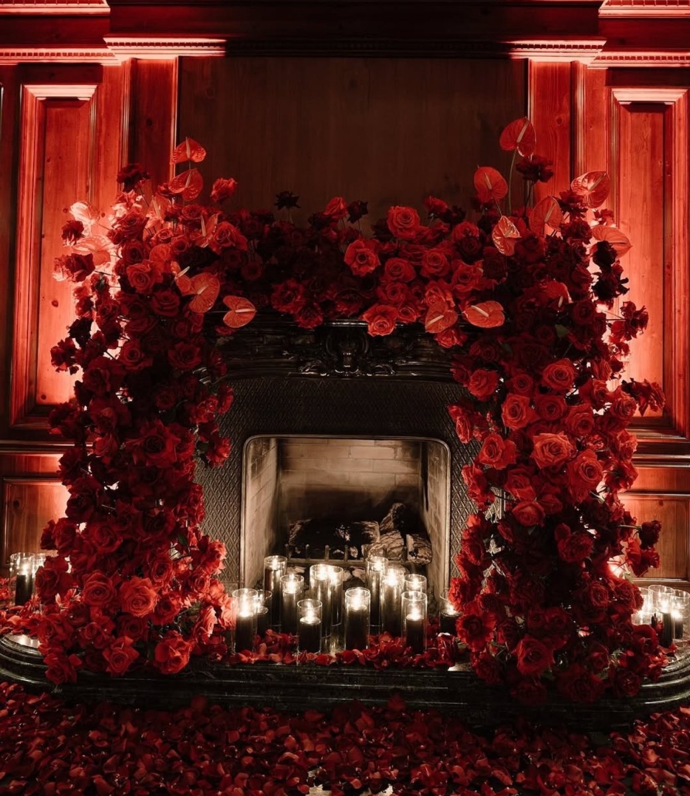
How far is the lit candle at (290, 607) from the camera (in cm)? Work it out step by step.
Edge pixels: (291, 573), (291, 634)
Real size ≈ 25.0 cm
Size in the image = 634 - 573 = 61 px
Focal length ≈ 560 px
Distance from the camera = focal length × real size / size in the image = 560 × 25.0 / 61 = 229.5 cm
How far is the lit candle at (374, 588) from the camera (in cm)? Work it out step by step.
Edge pixels: (382, 556), (372, 626)
Real size ≈ 31.6 cm
Size in the image = √((382 - 372)² + (626 - 556)²) = 71 px
Distance from the camera = focal length × real size / size in the image = 560 × 31.6 / 71 = 249.2 cm
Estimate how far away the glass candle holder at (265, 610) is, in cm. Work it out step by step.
Edge pixels: (263, 590), (262, 636)
Real size ≈ 18.6 cm
Size in the image = √((263 - 262)² + (636 - 590)²) = 46 px
Distance from the camera = focal length × real size / size in the image = 560 × 18.6 / 46 = 226.4 cm
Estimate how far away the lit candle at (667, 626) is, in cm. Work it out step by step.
Edge pixels: (665, 598), (667, 648)
Real size ≈ 20.0 cm
Size in the image = √((667 - 665)² + (648 - 598)²) = 50 px
Distance from the camera = focal length × real size / size in the image = 560 × 20.0 / 50 = 224.0 cm
